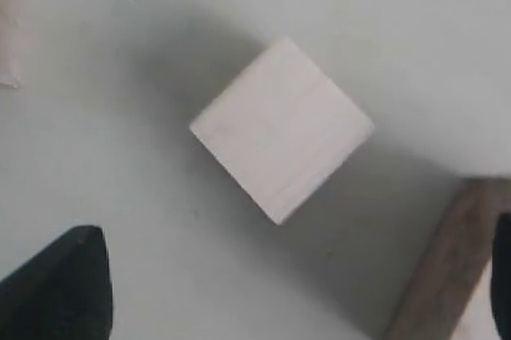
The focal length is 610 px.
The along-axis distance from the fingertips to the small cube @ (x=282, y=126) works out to 0.11 metres.
